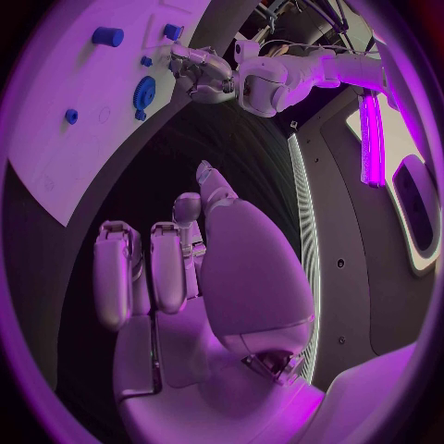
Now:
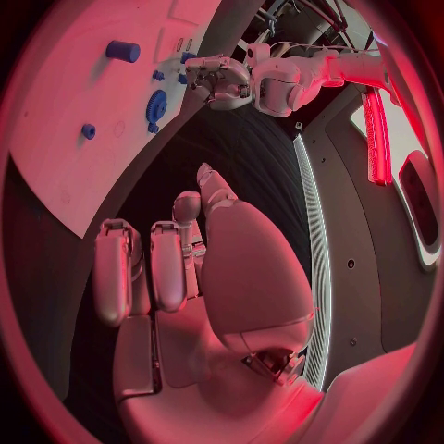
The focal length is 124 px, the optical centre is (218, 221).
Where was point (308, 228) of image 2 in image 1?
[299, 226]
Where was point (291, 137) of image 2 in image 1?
[286, 135]
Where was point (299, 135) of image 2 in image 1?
[293, 134]
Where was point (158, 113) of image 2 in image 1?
[146, 100]
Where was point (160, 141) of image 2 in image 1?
[149, 130]
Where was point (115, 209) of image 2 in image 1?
[100, 198]
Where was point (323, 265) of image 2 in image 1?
[313, 264]
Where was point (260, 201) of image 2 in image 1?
[251, 196]
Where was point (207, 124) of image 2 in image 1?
[201, 116]
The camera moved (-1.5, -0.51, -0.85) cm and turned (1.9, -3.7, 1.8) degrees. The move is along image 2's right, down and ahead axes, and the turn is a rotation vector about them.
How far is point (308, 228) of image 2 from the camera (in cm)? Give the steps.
In image 1: (299, 226)
Lens distortion: too large to triangulate
Depth ≈ 136.3 cm
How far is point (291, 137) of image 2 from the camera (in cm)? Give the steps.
In image 1: (286, 135)
Lens distortion: too large to triangulate
Depth ≈ 261.4 cm
